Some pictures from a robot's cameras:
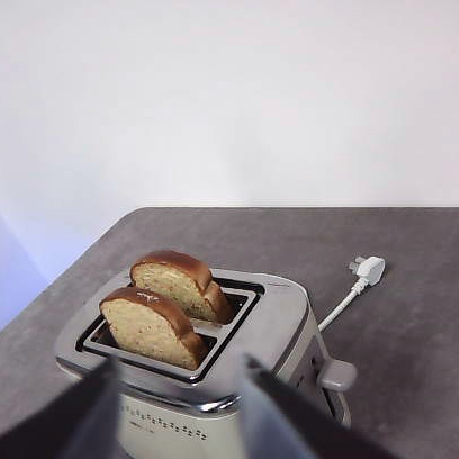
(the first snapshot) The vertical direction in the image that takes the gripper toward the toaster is down.
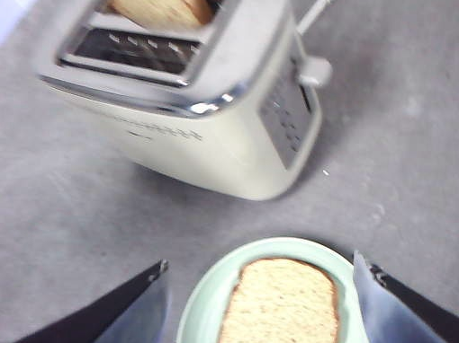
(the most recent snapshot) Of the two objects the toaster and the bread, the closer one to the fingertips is the toaster.
